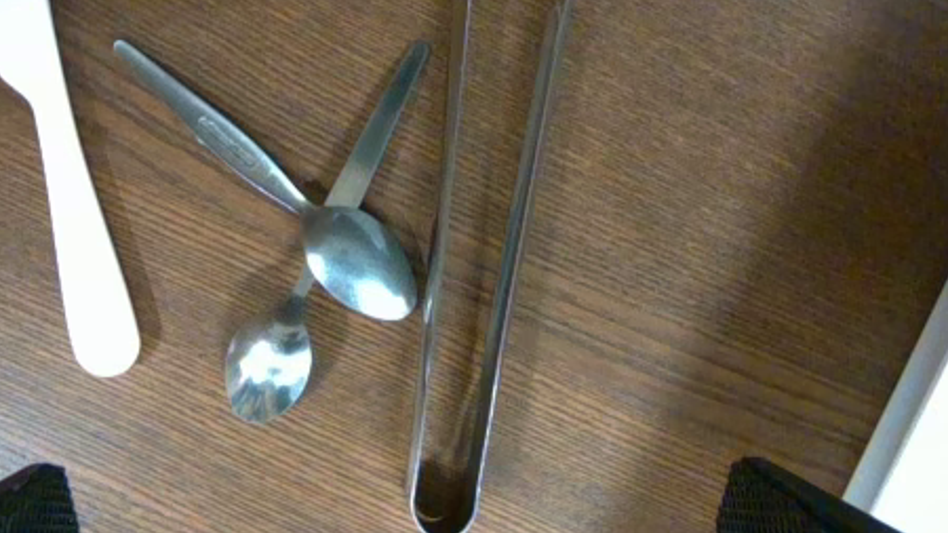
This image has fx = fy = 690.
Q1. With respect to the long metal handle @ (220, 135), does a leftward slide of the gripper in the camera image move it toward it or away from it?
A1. Toward it

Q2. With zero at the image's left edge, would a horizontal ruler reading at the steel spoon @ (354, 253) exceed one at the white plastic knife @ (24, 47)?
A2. Yes

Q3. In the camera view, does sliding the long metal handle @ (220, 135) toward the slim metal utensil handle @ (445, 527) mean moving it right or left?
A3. Right

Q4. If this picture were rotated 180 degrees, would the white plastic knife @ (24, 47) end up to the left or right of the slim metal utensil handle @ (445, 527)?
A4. Right

